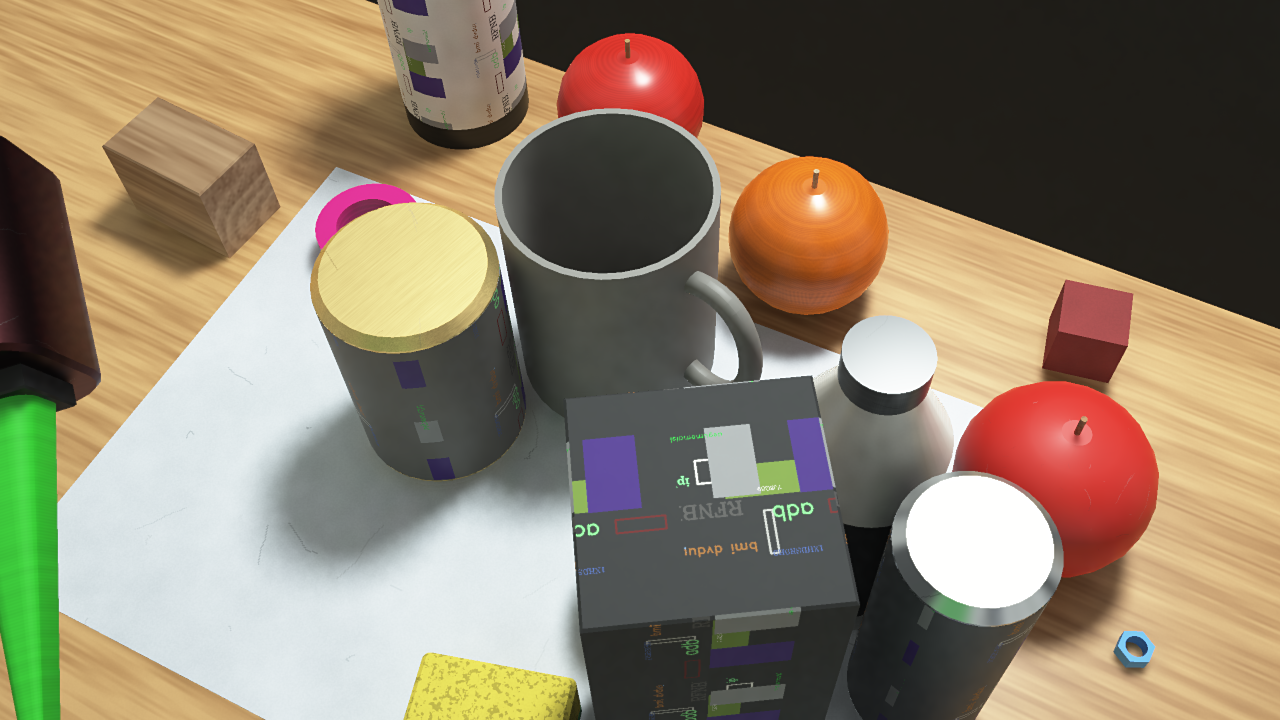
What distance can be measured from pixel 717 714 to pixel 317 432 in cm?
28.4

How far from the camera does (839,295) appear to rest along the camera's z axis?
562mm

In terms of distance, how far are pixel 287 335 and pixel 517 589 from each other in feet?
0.587

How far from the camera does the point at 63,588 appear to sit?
0.528 meters

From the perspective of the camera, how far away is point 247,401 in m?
0.579

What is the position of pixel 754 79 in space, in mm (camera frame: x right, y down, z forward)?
(93, -228, 1003)

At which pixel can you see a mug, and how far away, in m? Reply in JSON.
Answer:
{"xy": [617, 222], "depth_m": 0.578}

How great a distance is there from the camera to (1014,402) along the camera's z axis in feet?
1.611

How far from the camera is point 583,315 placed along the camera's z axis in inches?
19.35

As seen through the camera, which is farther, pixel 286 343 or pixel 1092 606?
pixel 286 343

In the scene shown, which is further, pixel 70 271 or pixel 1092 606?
pixel 1092 606

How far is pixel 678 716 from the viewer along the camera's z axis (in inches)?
13.77

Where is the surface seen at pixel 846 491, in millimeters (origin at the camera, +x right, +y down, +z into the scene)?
(69, 44, 415)

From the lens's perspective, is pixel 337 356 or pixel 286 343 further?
pixel 286 343

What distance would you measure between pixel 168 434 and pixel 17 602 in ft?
1.033

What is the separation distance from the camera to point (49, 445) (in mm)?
282

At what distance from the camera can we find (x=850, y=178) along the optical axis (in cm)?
56.0

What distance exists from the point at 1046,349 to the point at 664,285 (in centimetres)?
20.5
